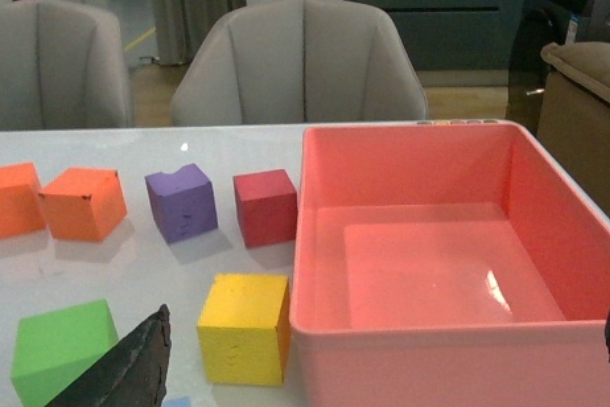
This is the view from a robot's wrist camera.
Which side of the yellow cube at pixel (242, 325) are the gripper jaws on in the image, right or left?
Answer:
Right.
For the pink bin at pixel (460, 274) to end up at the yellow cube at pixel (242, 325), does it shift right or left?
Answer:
Left.
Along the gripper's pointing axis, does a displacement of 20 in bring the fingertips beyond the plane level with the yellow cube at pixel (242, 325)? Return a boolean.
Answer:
True
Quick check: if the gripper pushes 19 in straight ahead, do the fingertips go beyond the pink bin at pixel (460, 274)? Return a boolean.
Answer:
True
